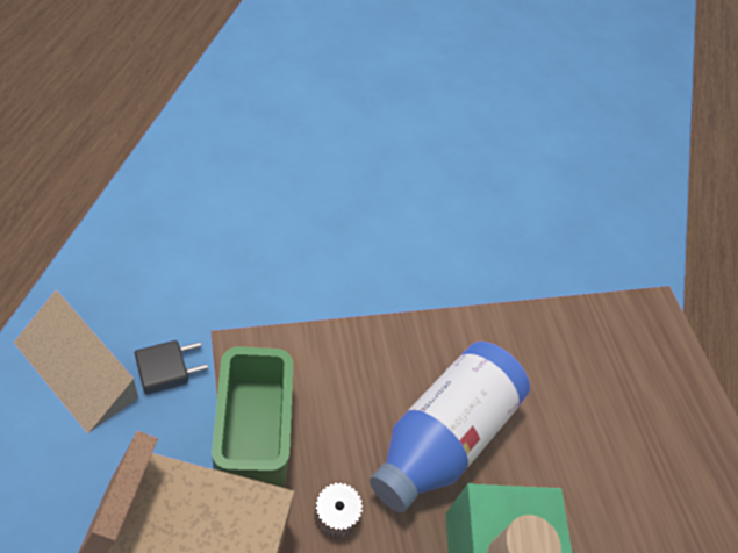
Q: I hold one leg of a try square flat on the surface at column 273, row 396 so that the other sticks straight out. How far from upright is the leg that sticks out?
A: 0°
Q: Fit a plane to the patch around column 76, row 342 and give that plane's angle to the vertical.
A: 53°
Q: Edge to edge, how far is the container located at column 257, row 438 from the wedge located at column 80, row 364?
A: 0.057 metres
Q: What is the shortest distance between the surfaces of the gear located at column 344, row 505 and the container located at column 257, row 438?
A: 0.026 metres
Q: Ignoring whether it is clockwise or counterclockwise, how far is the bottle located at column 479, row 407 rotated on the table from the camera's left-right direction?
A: 49°
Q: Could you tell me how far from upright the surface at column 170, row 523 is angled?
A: 90°
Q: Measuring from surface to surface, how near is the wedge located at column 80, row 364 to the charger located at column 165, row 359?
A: 0.004 metres
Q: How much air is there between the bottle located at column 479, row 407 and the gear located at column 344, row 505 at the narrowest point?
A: 0.011 metres
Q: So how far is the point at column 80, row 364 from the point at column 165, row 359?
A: 0.056 metres
